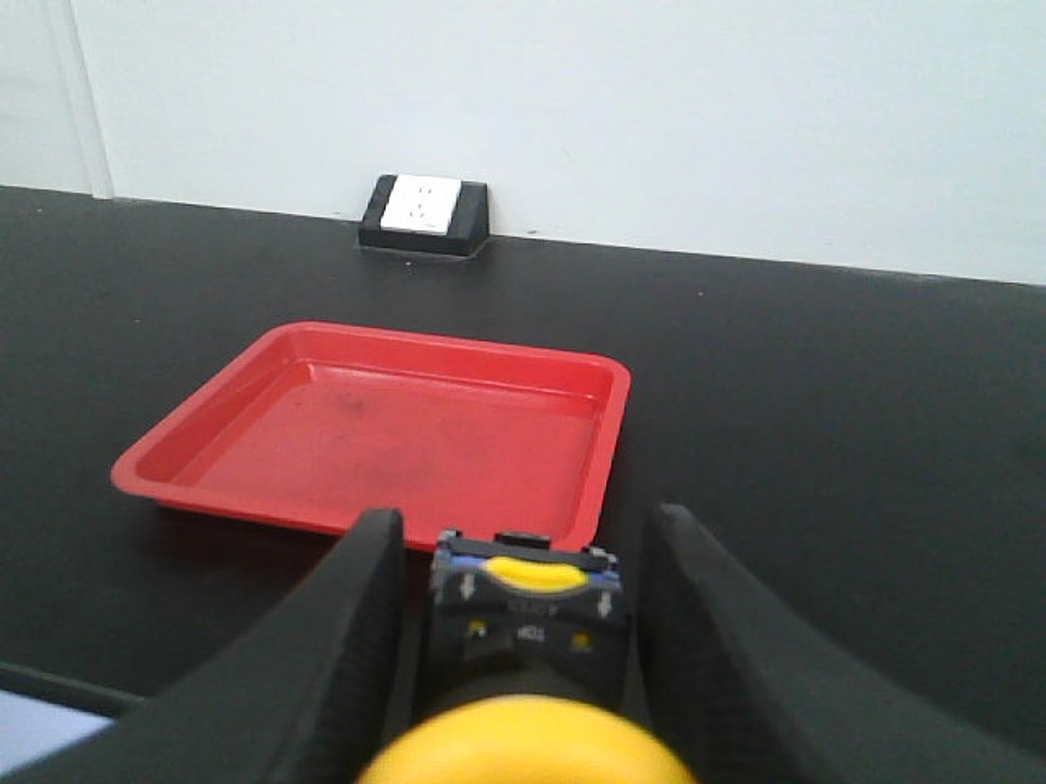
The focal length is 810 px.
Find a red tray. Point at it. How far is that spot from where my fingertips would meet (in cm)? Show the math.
Where the fingertips would meet: at (522, 567), depth ≈ 12.0 cm
Red tray: at (335, 420), depth ≈ 66.5 cm
Ahead = object depth - fingertip depth = 66.5 - 12.0 = 54.5 cm
Right of the fingertips ≈ -15.3 cm
Down from the fingertips ≈ 1.5 cm
Distance = sqrt(ahead^2 + right^2 + down^2) = sqrt(54.5^2 + (-15.3)^2 + 1.5^2) = 56.6 cm
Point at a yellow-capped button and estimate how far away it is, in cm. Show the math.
Location: (543, 579)
Opposite edges: (483, 569), (586, 582)
Apparent size = sqrt((586 - 483)^2 + (582 - 569)^2) = 104 px
Real size ≈ 1.4 cm
Distance = focal length * real size / apparent size = 810 * 1.4 / 104 = 10.9 cm
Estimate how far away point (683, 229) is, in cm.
101.4
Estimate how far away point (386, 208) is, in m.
1.024
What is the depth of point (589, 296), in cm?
90.1
